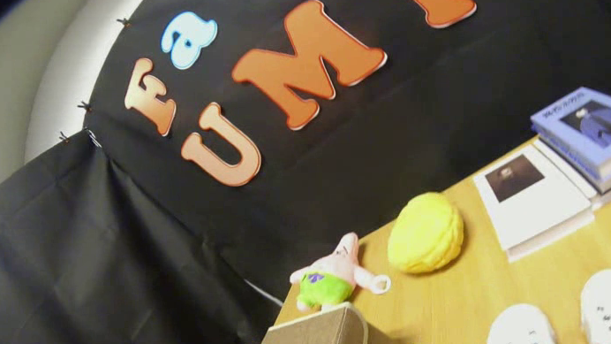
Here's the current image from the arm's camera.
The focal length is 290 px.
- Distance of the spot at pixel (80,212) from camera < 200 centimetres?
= Yes
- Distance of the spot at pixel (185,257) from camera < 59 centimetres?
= No
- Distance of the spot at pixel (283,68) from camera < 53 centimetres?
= No
